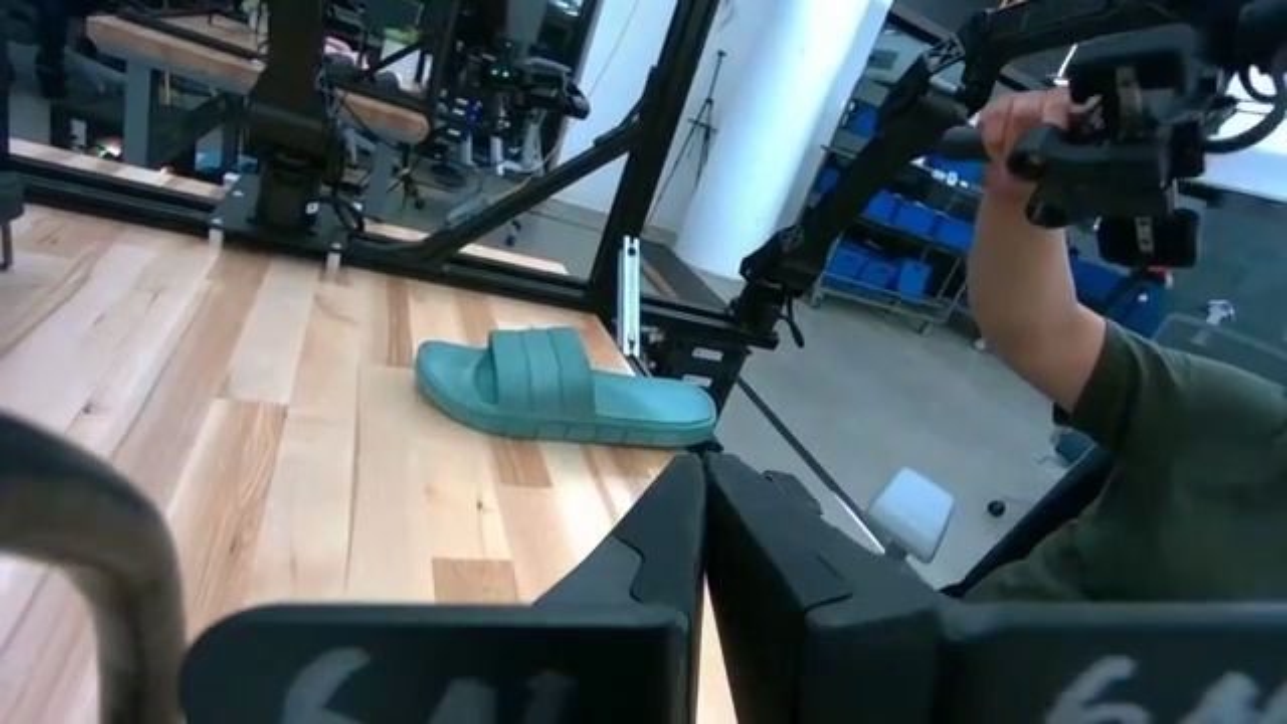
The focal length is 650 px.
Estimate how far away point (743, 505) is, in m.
0.081
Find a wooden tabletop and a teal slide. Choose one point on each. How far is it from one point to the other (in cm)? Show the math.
Wooden tabletop: pixel (240, 443), depth ≈ 40.4 cm
Teal slide: pixel (568, 389), depth ≈ 51.6 cm
Offset in the image plane ≈ 19.4 cm
Depth offset = 51.6 - 40.4 = 11.2 cm
Straight-line distance = √(offset in the image plane² + depth offset²) = √(19.4² + 11.2²) = 22.4 cm
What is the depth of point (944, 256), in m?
5.466
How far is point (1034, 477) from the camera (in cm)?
359.6
